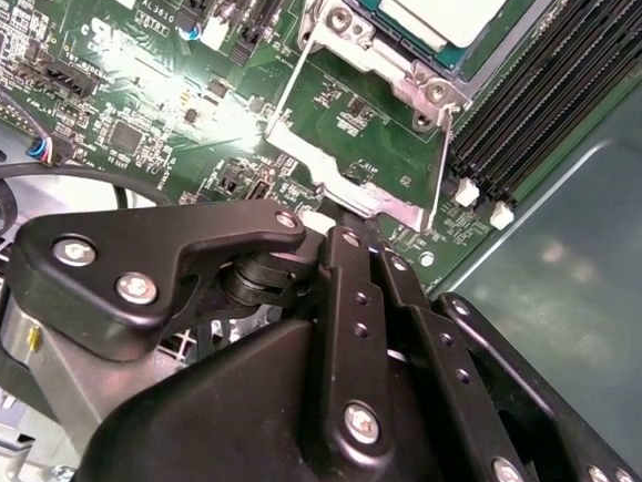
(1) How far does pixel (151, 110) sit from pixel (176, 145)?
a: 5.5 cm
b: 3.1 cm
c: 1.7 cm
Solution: c
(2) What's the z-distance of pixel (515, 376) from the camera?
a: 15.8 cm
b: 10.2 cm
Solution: b
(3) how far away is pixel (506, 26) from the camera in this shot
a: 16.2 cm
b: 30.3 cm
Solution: a
